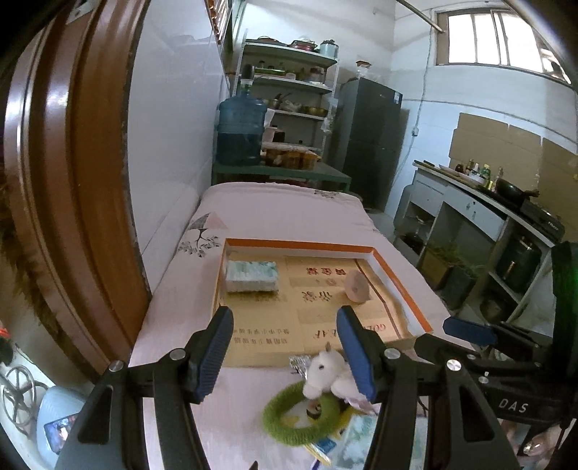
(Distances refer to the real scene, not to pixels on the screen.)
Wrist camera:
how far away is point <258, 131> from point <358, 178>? ~58.6 in
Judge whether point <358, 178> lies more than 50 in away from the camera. Yes
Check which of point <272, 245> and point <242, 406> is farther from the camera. Point <272, 245>
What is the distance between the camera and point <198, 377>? ~2.5 in
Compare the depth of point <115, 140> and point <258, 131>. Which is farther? Point <258, 131>
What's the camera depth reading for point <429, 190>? ~50.7 in
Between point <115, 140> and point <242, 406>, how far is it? ~11.5 in
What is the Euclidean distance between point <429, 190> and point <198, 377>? ~65.9 in
